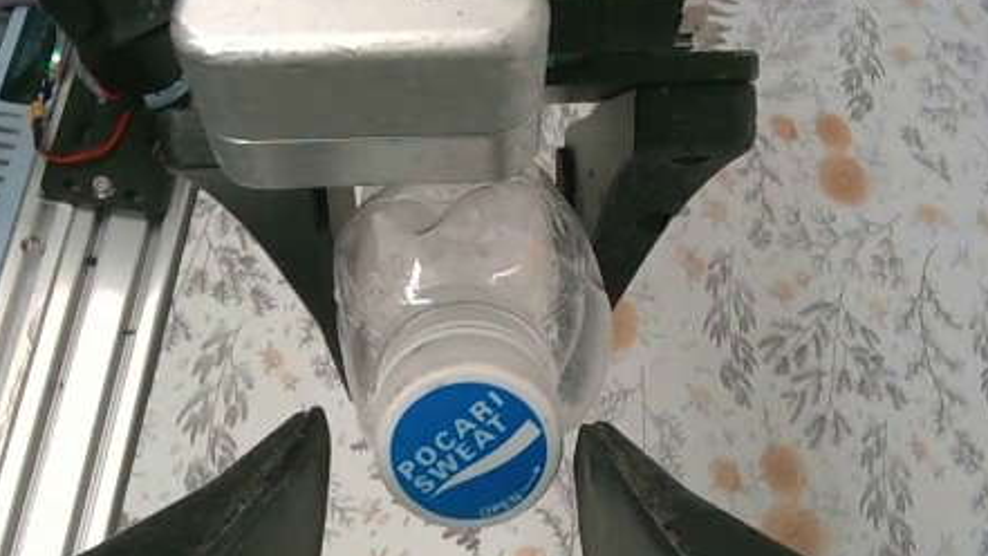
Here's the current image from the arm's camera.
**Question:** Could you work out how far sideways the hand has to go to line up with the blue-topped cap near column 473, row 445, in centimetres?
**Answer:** right 0.4 centimeters

